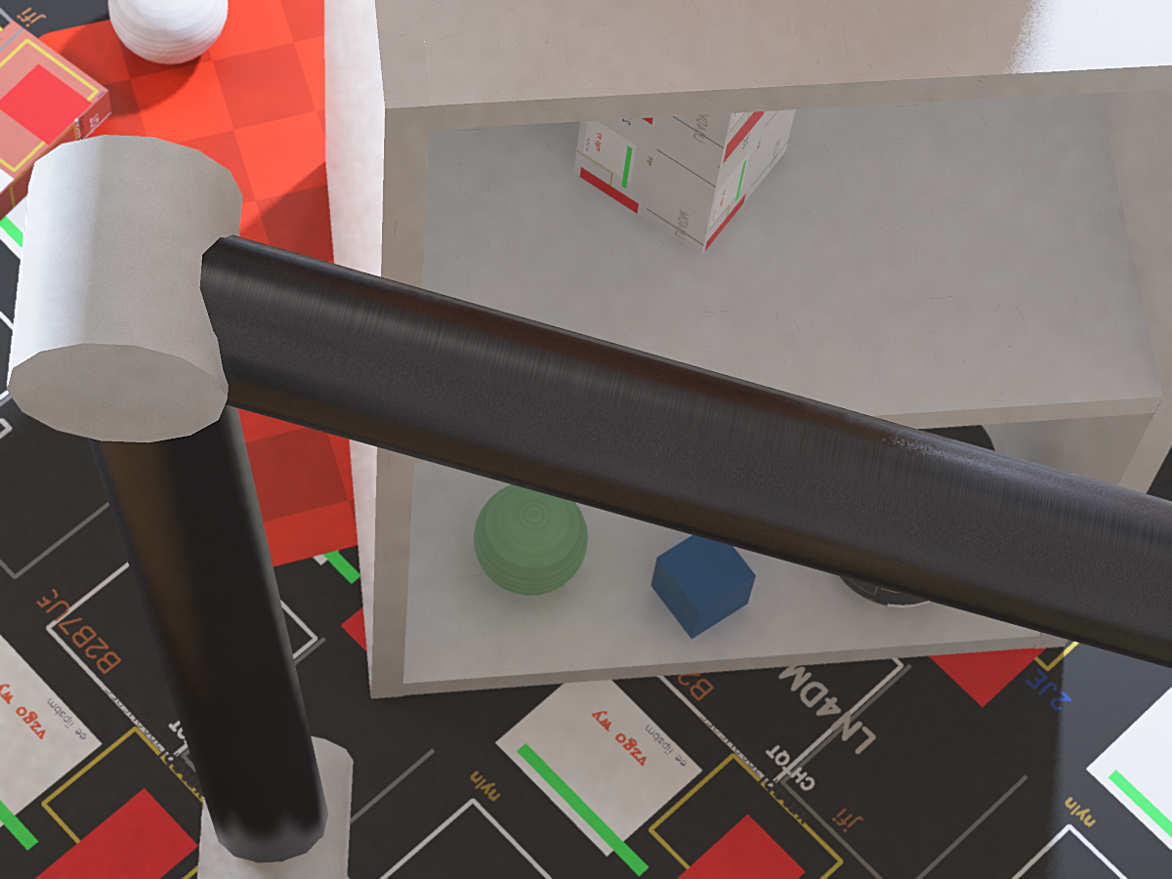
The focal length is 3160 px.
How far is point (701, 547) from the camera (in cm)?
156.4
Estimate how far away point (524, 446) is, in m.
0.919
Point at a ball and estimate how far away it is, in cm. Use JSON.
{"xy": [529, 540], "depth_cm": 153.9}
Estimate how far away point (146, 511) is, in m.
1.010
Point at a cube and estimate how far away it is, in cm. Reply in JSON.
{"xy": [702, 582], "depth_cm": 155.6}
